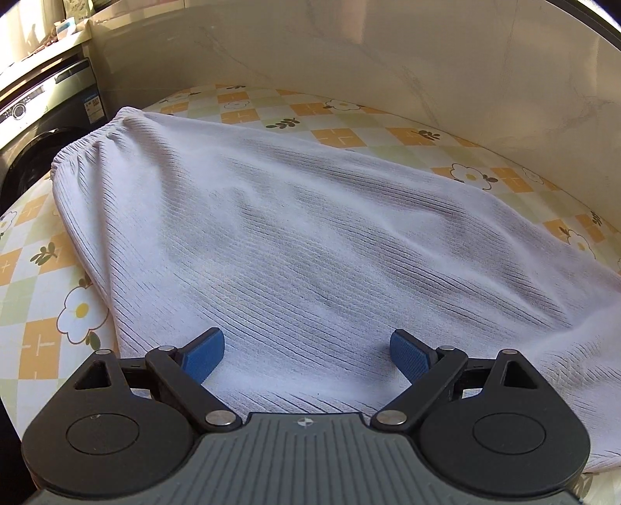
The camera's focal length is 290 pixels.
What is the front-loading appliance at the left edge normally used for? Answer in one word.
Washing
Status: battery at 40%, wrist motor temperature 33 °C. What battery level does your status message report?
40%
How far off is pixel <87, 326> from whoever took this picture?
149 mm
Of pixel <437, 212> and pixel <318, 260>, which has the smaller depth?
Pixel <318, 260>
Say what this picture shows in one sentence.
A white ribbed piece of fabric is spread over a checkered, flower-patterned cloth, with my black gripper with blue pads in the foreground.
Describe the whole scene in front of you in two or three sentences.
A white ribbed piece of fabric lies across a surface covered with a checkered cloth decorated with white flowers. Behind it is a pale, glossy, marble-look wall, and part of a front-loading appliance is visible at the upper left. My open gripper, dark with two blue pads, is at the bottom of the view.
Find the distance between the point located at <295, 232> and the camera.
183 mm
